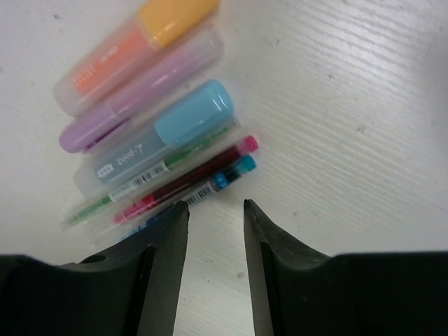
Question: Which way should the camera pan to push the thin green pen @ column 140, row 178 out of the frame as quickly as possible: left or right?
Answer: Right.

Question: An arrow in the image starts at the thin green pen @ column 140, row 178 and ends at the blue pen @ column 227, row 175. Ignoring vertical movement, which way does it point, left or right?
Answer: Right.

Question: Would a gripper moving from the blue pen @ column 227, row 175 to the orange highlighter @ column 133, row 45 need to go rightward in the frame?
Answer: No.

